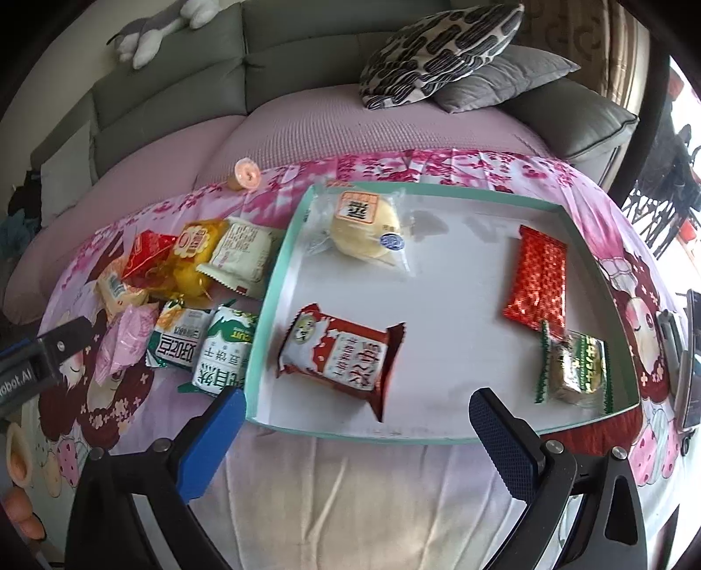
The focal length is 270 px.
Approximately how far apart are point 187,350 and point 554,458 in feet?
0.728

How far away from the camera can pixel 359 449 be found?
15.4 cm

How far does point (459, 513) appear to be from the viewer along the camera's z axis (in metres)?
0.122

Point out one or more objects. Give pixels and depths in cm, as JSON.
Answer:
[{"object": "teal-rimmed tray", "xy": [281, 272], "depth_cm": 20.4}, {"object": "wrapped bun", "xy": [366, 233], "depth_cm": 20.0}, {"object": "small green sweet", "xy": [574, 364], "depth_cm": 14.2}, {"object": "red foil packet", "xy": [537, 276], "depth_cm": 19.4}, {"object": "red-and-white packet", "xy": [340, 355], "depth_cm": 16.0}]

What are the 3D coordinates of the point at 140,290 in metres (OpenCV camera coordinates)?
(-0.229, -0.020, 0.220)

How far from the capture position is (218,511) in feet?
0.426

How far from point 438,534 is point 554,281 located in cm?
21.7

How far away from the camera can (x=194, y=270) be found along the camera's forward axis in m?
0.201

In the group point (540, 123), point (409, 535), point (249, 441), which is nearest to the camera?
point (409, 535)

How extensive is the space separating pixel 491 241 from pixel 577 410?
0.174 meters

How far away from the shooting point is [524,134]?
0.389 meters

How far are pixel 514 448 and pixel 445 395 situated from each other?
0.329ft

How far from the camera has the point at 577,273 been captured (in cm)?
20.0

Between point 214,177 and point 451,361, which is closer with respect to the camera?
point 451,361

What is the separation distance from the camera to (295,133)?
0.399 m

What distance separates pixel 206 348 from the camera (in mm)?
158

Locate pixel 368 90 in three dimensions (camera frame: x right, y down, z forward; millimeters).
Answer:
(27, -457, 427)

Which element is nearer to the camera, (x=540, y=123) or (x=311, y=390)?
(x=311, y=390)
